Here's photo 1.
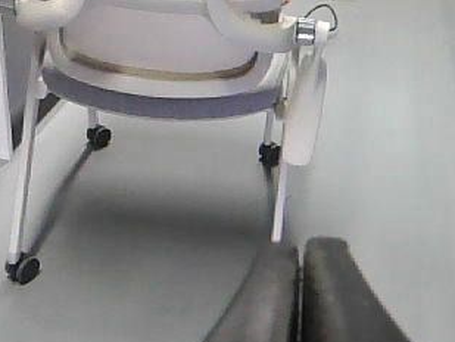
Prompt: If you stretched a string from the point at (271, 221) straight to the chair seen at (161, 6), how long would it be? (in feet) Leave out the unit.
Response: 2.3

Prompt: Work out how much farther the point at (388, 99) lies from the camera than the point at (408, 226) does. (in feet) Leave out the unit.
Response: 1.7

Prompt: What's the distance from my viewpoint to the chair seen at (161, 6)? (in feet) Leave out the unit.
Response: 3.6

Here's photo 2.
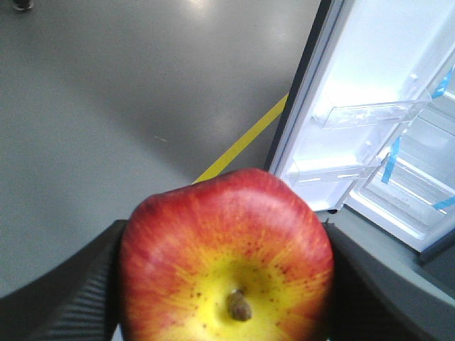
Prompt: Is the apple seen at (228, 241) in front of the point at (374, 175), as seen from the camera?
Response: Yes

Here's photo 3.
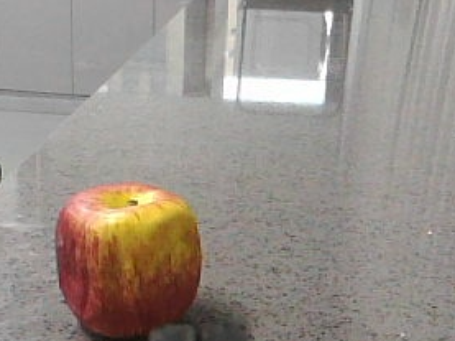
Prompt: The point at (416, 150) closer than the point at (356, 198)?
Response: No

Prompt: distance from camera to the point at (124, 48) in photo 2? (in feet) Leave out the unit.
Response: 6.7

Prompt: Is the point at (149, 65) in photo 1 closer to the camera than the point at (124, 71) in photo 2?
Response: Yes

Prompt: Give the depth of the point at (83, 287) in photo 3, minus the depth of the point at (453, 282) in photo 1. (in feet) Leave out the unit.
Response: -3.7

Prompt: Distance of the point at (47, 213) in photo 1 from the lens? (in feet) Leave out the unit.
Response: 5.4

